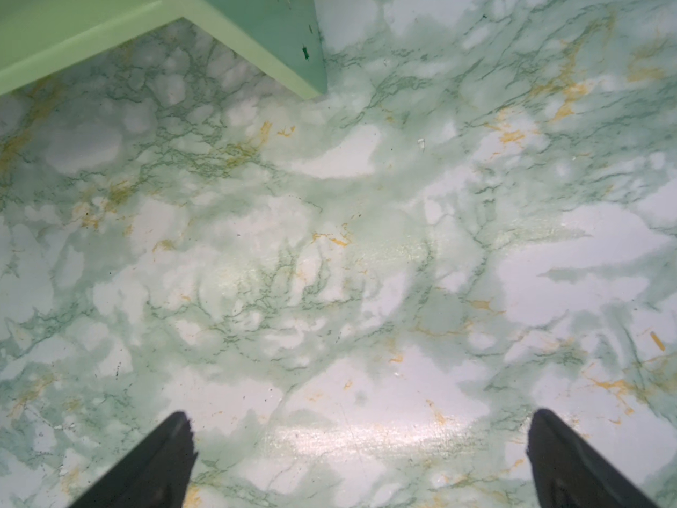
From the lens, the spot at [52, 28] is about 6 in away.
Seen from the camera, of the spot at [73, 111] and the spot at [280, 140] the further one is the spot at [73, 111].
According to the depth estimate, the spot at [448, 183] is 8 in from the camera.
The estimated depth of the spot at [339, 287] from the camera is 10 in.
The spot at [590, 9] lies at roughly 7 in from the camera.
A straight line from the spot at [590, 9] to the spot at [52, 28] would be 10 in long.
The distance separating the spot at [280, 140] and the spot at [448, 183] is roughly 5 in.
